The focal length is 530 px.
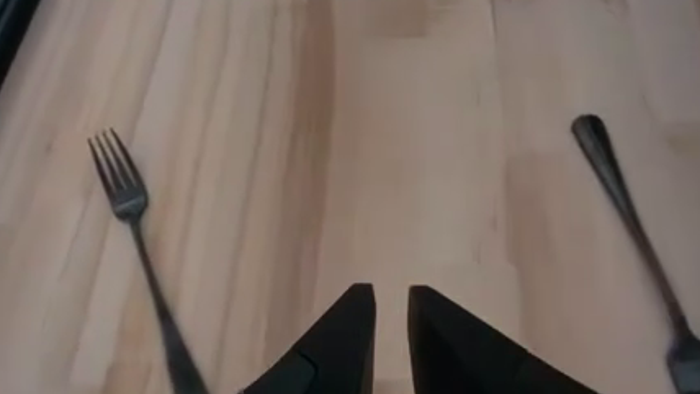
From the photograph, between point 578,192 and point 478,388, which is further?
point 578,192

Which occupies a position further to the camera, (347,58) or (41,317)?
(347,58)

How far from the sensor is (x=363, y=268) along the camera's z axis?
1.000 ft

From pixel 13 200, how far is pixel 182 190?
126 millimetres

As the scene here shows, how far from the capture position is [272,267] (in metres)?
0.314

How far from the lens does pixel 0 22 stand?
1.460 feet

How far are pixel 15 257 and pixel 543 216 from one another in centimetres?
33.6

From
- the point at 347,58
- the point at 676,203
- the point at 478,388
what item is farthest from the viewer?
the point at 347,58

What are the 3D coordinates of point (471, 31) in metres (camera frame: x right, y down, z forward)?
(0.086, -0.117, 0.380)

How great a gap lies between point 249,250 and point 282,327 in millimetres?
54

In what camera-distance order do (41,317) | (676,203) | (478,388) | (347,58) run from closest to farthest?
(478,388) → (676,203) → (41,317) → (347,58)

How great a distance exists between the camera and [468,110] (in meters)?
0.347

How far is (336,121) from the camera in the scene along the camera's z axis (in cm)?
36.0

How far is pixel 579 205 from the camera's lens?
0.996 feet

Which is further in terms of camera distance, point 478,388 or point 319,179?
point 319,179

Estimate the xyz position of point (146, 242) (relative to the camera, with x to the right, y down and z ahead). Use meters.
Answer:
(-0.130, 0.029, 0.336)

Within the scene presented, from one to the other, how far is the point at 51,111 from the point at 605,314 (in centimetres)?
40.6

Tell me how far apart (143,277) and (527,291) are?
22.7 cm

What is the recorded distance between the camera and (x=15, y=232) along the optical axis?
35.6cm

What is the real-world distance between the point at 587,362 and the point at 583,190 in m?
0.100

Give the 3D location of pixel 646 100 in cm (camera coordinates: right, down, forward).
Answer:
(18.5, -6.0, 33.1)

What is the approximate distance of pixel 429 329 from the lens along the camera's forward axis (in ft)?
0.283

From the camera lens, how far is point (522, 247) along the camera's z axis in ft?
0.972
